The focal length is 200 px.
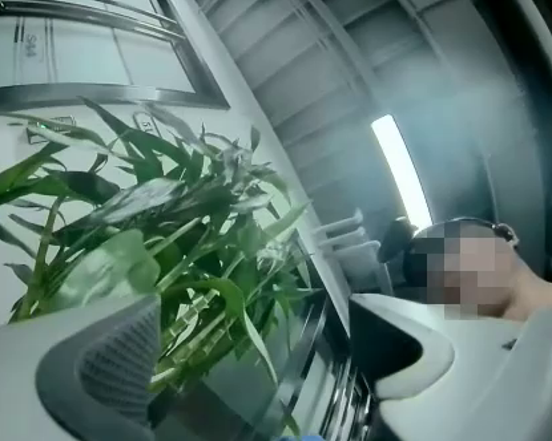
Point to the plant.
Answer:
(156, 234)

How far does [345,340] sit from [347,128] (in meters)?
2.384

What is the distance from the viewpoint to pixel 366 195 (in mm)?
2250

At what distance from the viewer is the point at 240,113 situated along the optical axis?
1.787 m

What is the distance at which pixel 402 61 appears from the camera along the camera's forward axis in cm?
150.4

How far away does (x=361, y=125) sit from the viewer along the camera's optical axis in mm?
1954

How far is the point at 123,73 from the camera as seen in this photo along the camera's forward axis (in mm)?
859

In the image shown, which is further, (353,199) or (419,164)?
(353,199)

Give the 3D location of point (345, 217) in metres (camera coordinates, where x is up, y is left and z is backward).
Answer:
(0.033, -0.860, -2.453)

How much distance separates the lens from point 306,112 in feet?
6.921

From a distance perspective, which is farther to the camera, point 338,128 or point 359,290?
point 359,290

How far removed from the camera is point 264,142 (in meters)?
1.999

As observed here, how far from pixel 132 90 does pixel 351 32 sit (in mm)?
2200

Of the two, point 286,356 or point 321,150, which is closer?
point 286,356

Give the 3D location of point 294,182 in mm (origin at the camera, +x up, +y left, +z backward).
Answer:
(440, -220, -2310)

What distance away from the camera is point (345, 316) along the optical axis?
7.297 ft

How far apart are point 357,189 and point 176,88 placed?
2096 millimetres

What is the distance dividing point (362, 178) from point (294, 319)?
1.645m
